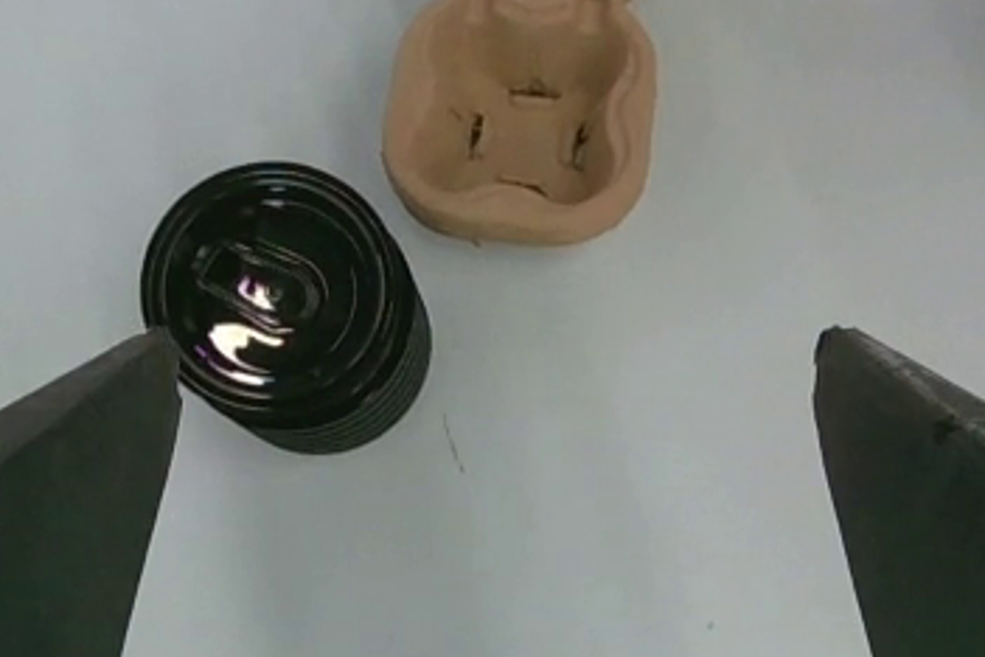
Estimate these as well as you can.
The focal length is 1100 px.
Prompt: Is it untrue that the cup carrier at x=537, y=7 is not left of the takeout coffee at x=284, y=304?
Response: no

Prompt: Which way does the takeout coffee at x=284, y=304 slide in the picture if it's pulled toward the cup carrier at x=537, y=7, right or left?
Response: right

